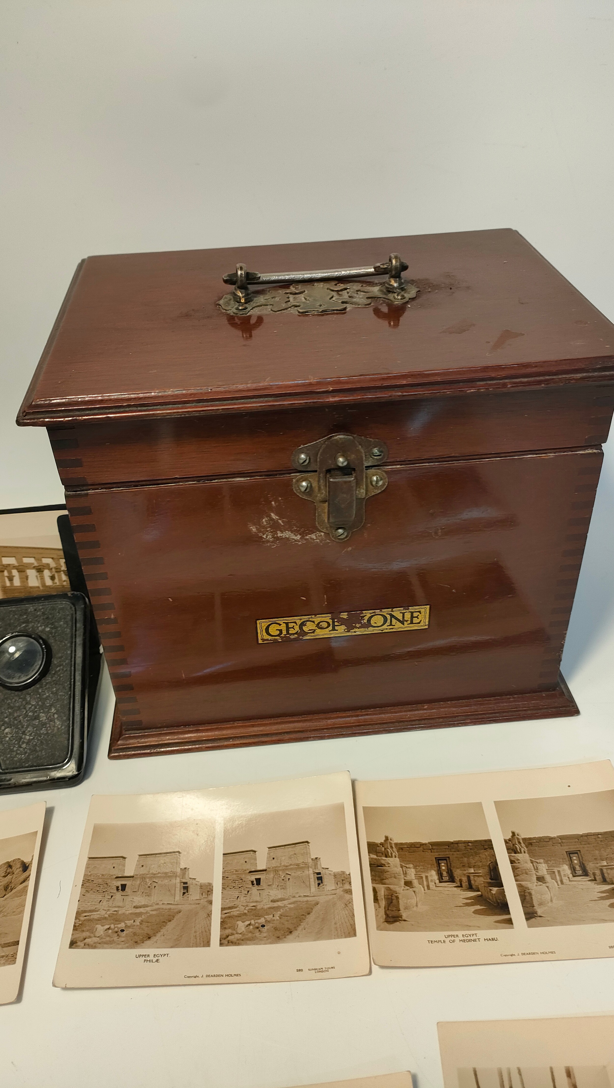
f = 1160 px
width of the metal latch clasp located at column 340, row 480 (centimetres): 3.7
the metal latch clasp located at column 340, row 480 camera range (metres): 0.448
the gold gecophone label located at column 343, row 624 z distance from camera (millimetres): 499
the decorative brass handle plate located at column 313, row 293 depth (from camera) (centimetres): 49.5
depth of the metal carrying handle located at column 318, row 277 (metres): 0.485
